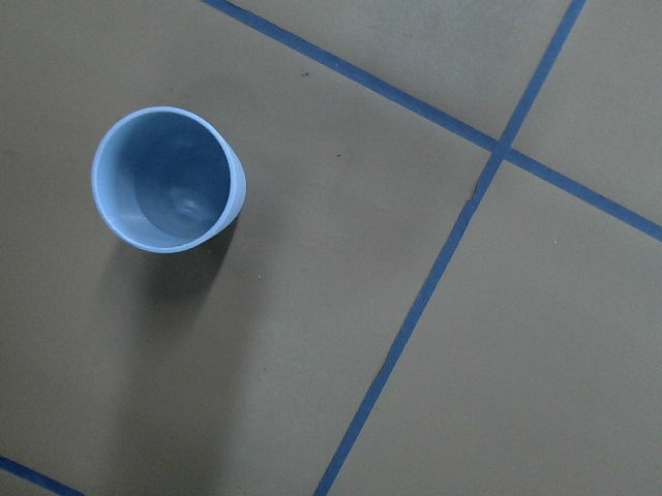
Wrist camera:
Prompt: How far from the camera would you say the spot at pixel (333, 233) is?
Response: 37 centimeters

Prompt: Could you estimate how far the spot at pixel (82, 136) is from the camera?
Response: 36 centimeters

Prompt: What's the depth of the spot at pixel (610, 379) in this frame?
Response: 39 centimeters

Prompt: Find the distance between the spot at pixel (534, 94) and the spot at pixel (82, 136).
Response: 34 centimeters

Prompt: What's the camera depth reading for the spot at pixel (116, 23)?
Response: 35 centimeters

